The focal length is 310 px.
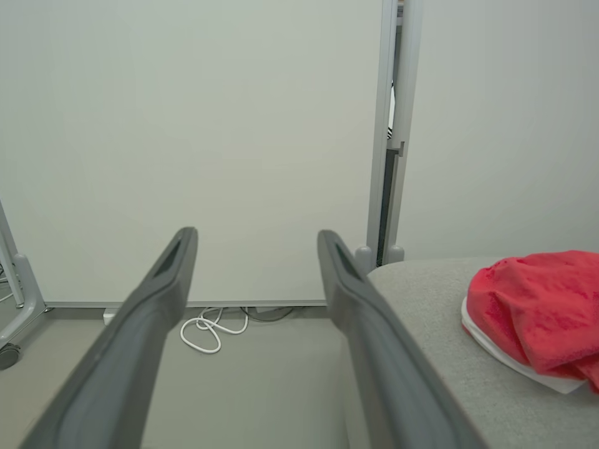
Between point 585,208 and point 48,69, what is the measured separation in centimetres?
131.2

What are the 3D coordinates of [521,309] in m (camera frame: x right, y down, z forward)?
(0.190, 0.074, 0.282)

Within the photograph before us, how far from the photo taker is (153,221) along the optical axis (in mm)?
756

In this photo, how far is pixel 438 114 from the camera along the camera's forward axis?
698 millimetres

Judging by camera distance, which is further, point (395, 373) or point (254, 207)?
point (254, 207)

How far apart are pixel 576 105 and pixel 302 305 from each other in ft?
2.583

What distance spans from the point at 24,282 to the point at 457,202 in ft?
3.953

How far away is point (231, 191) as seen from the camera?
2.425 ft

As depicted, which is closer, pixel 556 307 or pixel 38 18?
pixel 556 307

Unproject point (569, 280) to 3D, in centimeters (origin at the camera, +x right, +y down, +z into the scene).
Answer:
(23.4, 4.9, 28.6)

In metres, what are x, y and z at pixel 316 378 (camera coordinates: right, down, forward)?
(0.038, 0.364, 0.726)

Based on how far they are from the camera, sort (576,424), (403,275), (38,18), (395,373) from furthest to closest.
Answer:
(38,18), (403,275), (576,424), (395,373)

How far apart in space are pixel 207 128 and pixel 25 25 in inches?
17.94

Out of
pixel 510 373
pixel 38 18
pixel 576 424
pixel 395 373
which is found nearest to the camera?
pixel 395 373

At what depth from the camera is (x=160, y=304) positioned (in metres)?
0.074

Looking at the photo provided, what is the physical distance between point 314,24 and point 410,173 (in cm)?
38.7

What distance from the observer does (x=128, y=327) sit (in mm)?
64

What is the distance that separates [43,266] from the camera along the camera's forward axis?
0.788 m

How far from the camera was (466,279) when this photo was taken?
454 millimetres

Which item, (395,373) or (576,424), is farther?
(576,424)

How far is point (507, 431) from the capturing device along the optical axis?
251mm

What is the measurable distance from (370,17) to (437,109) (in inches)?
9.35

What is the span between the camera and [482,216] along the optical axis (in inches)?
31.40
